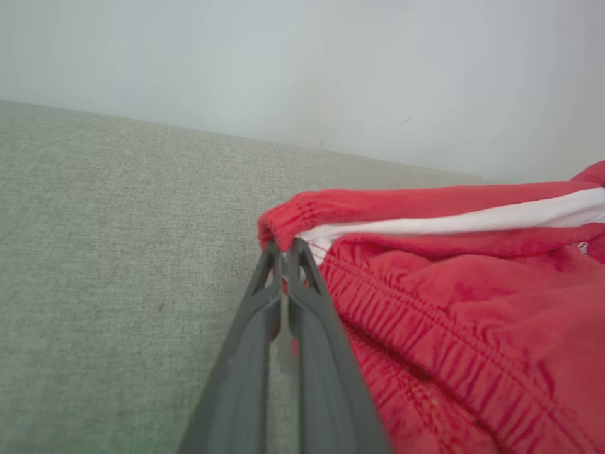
Can you tell how far the point at <574, 40> is from the camera (inches)? Tell me briefly.
The point at <574, 40> appears at a camera distance of 16.6 inches.

Need to know if the point at <218, 126> is further from the camera than the point at <24, 192>. Return a boolean.
true

Distance from camera to the point at <181, 255>: does it exceed 12 inches? Return a boolean.
false

